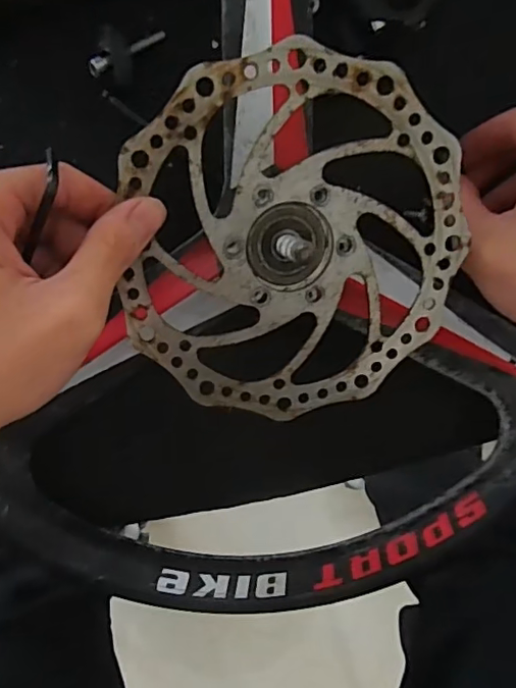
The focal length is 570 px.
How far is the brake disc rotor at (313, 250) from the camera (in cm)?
24.3
